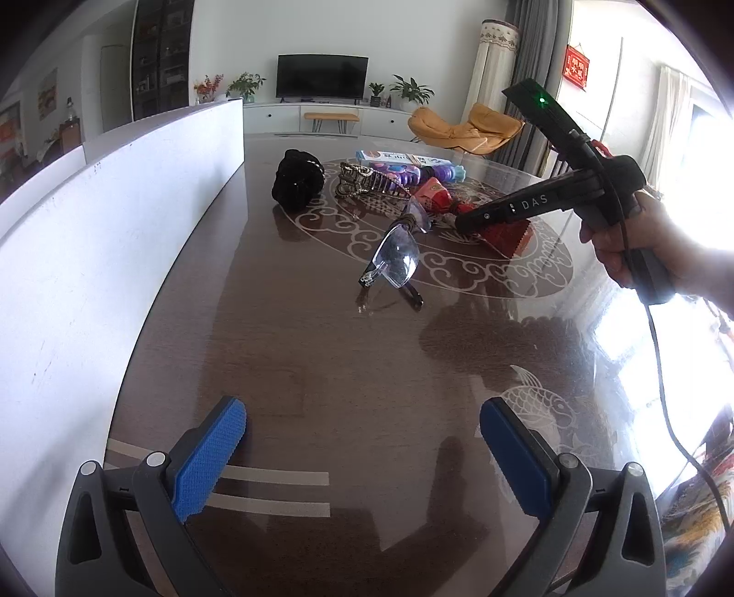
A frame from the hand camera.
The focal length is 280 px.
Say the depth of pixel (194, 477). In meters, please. 0.064 meters
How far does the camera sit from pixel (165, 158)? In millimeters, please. 136 millimeters
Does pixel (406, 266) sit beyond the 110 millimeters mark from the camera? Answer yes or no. yes
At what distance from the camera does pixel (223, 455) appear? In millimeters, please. 85 millimeters
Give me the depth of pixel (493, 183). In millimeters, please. 420 millimeters
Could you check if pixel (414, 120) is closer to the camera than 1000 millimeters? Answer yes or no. no
